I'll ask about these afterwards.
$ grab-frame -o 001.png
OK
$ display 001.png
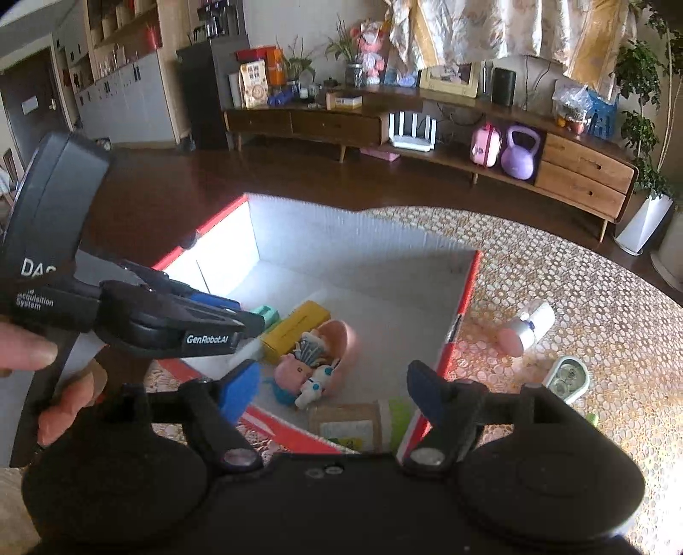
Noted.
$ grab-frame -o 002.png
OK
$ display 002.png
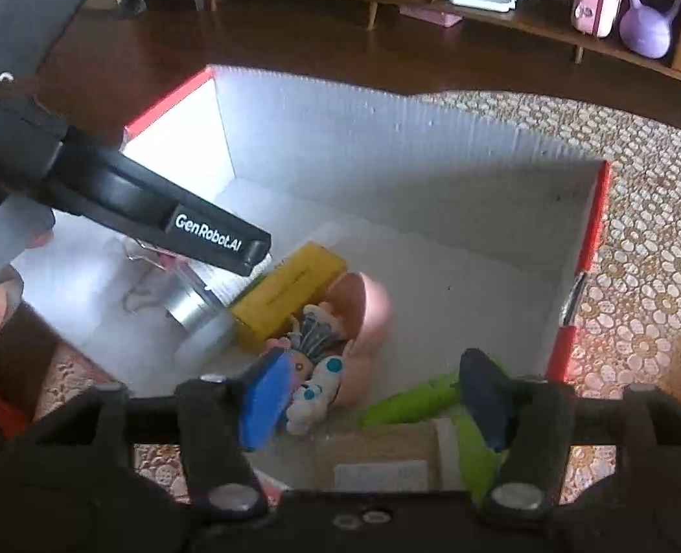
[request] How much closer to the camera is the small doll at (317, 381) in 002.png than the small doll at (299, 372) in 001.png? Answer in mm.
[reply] 39 millimeters
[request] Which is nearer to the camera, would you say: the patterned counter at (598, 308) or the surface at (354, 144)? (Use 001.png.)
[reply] The patterned counter at (598, 308)
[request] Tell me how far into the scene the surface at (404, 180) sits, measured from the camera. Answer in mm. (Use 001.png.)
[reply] 1636 millimeters
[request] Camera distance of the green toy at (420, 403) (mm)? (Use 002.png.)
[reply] 240 millimeters
